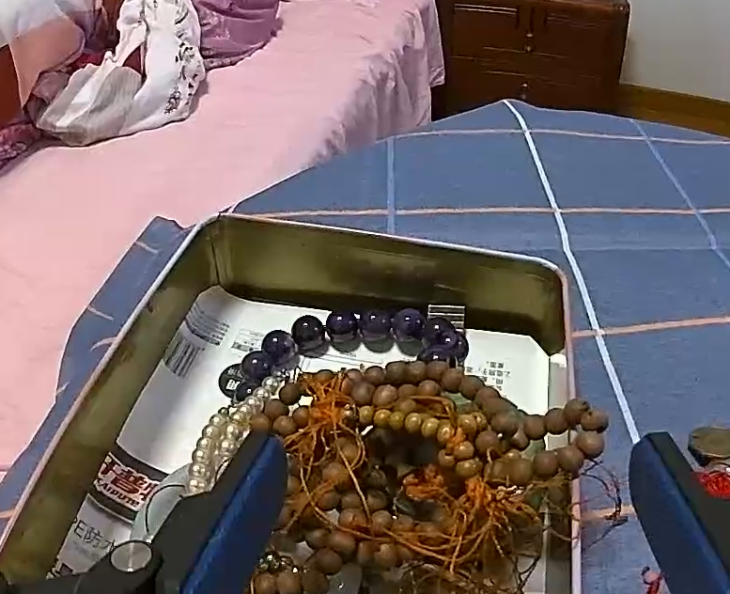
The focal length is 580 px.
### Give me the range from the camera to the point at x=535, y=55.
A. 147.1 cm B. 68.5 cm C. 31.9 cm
A. 147.1 cm

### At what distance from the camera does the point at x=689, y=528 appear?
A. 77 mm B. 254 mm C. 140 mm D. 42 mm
A. 77 mm

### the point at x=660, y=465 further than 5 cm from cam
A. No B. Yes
B. Yes

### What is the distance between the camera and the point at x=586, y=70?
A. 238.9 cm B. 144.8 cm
B. 144.8 cm

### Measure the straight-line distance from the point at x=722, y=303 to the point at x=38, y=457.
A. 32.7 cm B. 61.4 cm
A. 32.7 cm

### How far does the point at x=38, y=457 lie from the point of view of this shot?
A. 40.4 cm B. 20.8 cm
B. 20.8 cm

